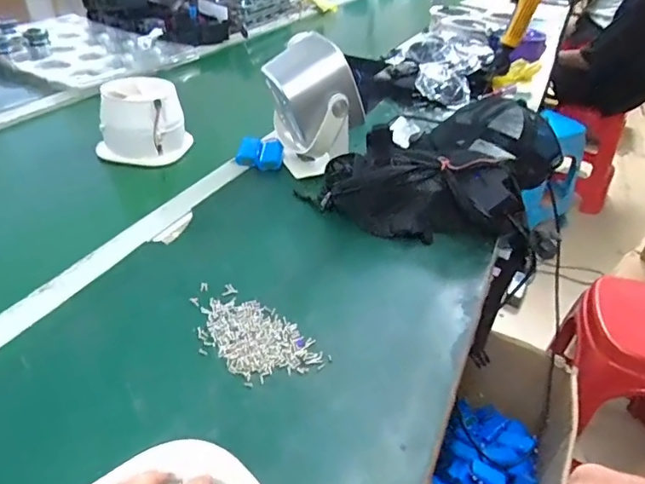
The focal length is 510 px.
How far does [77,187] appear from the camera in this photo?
1119mm

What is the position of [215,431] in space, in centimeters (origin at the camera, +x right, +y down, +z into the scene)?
(-8.9, 15.6, 41.9)

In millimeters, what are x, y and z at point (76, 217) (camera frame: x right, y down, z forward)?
(-551, -54, 1136)

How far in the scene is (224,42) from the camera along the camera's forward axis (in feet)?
4.435

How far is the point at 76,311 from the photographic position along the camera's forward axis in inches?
20.34

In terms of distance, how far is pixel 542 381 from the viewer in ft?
3.303

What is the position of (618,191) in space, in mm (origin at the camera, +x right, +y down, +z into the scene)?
(1274, -218, 2193)

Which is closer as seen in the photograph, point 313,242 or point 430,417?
point 430,417

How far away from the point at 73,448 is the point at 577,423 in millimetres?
776

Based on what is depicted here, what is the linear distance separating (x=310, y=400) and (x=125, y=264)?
27.3 centimetres

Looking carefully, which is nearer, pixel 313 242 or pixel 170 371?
pixel 170 371

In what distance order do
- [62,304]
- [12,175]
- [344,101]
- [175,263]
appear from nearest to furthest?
[62,304] < [175,263] < [344,101] < [12,175]

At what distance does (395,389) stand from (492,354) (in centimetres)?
68.5

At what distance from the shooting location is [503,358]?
41.91 inches

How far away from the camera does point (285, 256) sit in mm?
622

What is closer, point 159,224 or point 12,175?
point 159,224

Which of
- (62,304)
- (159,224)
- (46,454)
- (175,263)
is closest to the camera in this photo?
(46,454)

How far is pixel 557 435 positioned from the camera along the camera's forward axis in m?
0.945

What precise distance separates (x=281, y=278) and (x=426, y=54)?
747mm

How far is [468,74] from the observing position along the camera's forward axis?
111.6 cm

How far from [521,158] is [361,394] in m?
0.560

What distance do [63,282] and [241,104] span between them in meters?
1.148

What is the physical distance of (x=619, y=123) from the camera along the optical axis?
198.1cm
